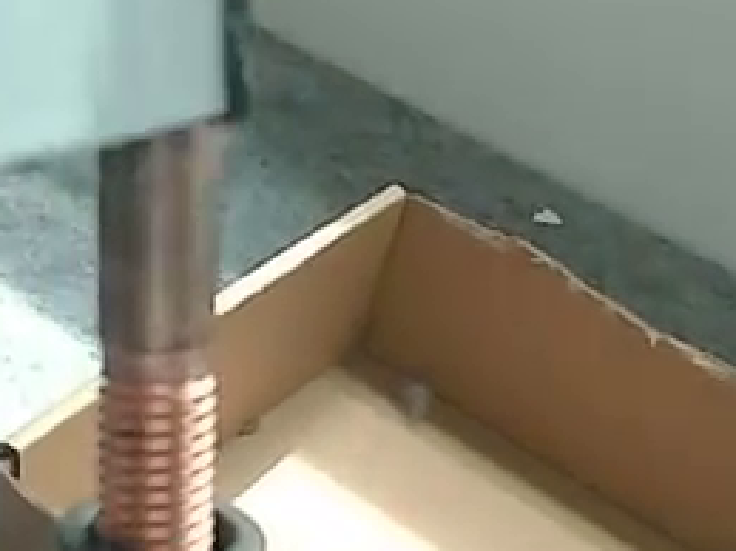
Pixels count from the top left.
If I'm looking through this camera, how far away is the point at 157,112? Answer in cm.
8.8
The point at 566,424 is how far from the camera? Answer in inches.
13.4
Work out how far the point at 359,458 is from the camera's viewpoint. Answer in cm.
32.3
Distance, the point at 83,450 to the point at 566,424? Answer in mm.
145
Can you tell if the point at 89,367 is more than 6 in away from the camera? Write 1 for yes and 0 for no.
1
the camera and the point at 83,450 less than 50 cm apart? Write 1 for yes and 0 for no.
1
